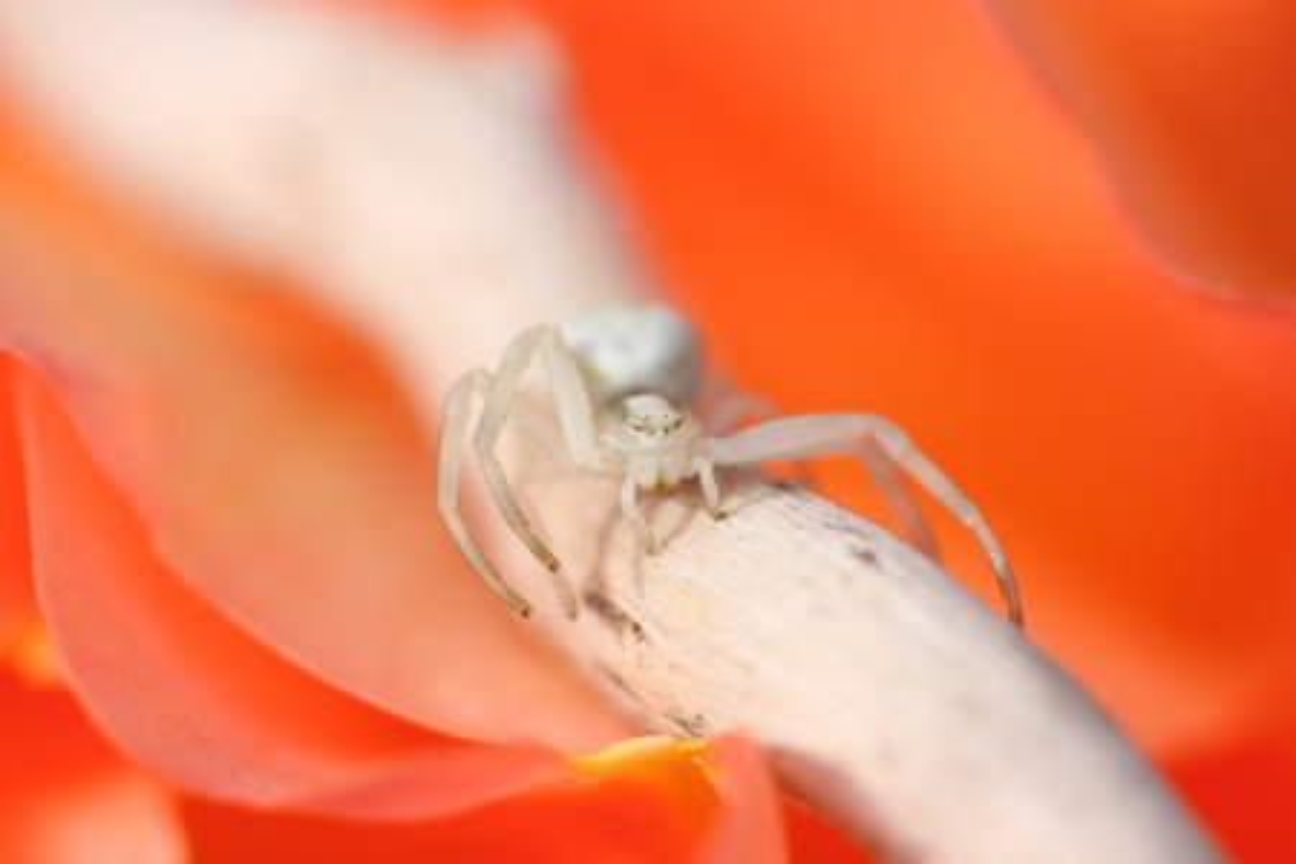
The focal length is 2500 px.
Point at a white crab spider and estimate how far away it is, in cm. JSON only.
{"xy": [658, 433], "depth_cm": 7.9}
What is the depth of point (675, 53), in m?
0.104
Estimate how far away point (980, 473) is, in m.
0.093
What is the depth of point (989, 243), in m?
0.098
